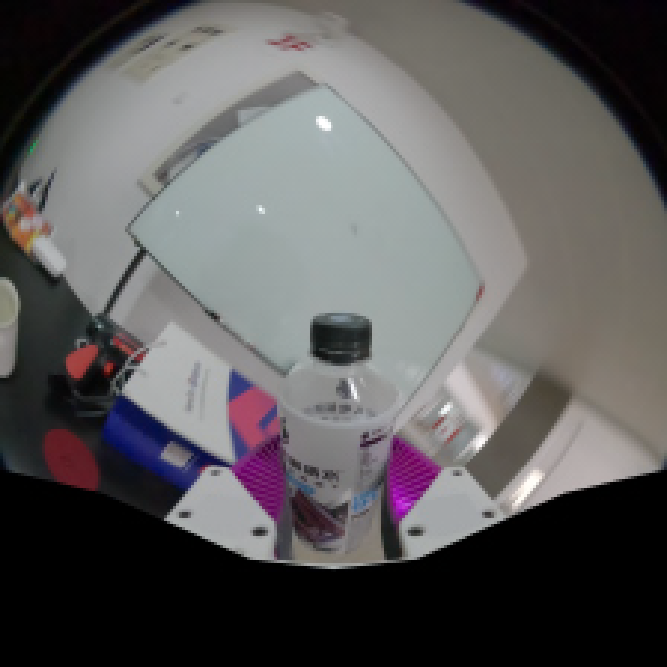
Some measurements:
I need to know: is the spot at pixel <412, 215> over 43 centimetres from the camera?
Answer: Yes.
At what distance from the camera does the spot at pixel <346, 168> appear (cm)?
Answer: 77.1
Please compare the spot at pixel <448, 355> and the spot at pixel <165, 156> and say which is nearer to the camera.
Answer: spot at pixel <165, 156>
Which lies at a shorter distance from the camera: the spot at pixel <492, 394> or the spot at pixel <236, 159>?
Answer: spot at pixel <236, 159>
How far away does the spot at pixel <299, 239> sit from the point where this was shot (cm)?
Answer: 76.8
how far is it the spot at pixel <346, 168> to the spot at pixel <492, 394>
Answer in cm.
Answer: 510.1
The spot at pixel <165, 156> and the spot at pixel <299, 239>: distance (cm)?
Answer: 87.5
